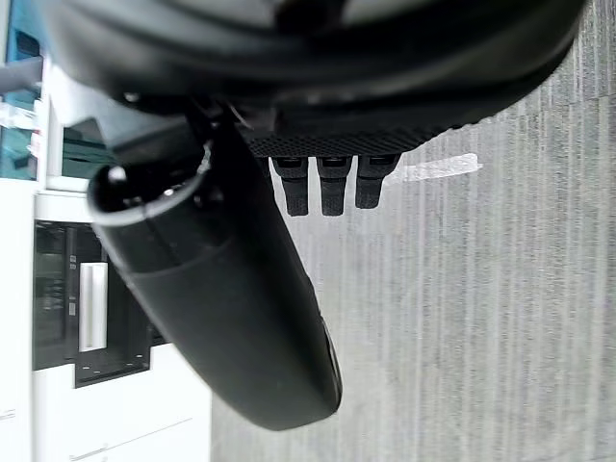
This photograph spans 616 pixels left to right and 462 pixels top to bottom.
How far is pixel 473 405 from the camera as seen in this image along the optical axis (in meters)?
0.616

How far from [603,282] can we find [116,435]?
1.729 metres

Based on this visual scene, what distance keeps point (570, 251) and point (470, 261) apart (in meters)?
0.168

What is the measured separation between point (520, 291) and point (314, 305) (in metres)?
0.637

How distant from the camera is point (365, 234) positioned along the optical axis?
2.780 feet

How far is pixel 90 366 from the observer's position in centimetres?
95.8

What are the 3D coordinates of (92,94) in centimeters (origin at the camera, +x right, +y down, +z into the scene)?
(-3.6, -2.3, 4.7)

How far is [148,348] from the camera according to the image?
107.8 centimetres

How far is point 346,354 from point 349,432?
0.223 meters

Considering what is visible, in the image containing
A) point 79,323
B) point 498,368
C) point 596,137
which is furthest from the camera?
point 79,323

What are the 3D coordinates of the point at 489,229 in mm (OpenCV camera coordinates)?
(368, -14, 602)

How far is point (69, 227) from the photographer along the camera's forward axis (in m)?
1.141

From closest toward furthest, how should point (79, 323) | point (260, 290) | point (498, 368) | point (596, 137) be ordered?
point (260, 290) → point (596, 137) → point (498, 368) → point (79, 323)

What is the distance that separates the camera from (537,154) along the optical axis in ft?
1.781

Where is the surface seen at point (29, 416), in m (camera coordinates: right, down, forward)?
(-1.033, 0.658, 1.037)

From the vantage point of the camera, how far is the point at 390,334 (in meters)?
0.773

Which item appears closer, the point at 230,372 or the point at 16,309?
the point at 230,372

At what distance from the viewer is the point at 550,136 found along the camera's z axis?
0.529m

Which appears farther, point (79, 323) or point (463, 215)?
point (79, 323)

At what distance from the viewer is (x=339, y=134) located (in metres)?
0.069

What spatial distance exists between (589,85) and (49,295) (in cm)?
166.1

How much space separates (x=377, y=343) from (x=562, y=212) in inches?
20.35

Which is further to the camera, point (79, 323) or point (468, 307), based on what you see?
point (79, 323)
